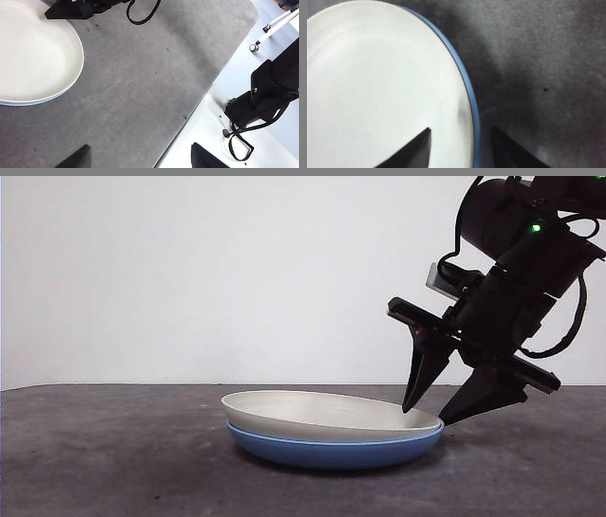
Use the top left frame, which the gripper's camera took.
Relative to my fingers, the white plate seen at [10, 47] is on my left.
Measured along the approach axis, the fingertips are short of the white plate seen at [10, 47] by 0.29 meters.
